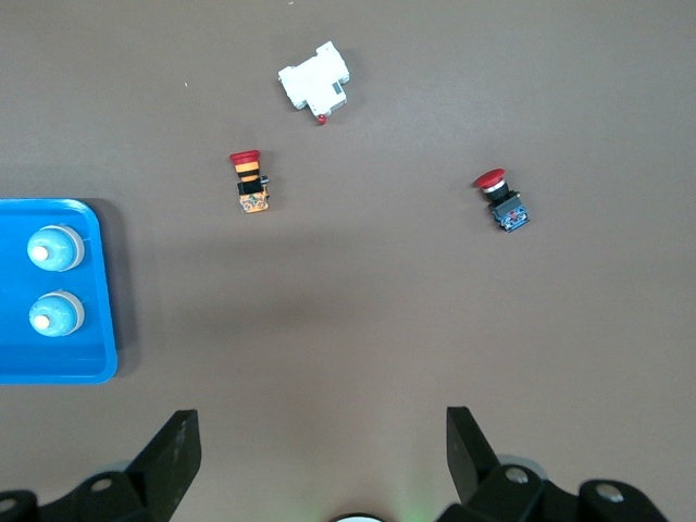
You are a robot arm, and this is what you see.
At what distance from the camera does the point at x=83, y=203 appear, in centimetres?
54.1 centimetres
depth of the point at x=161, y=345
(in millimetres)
612 millimetres
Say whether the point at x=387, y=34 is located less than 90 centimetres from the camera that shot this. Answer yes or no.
yes
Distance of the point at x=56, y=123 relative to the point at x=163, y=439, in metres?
0.586 metres
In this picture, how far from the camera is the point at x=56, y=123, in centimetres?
54.7 centimetres
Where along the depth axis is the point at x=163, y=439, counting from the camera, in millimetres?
126 millimetres
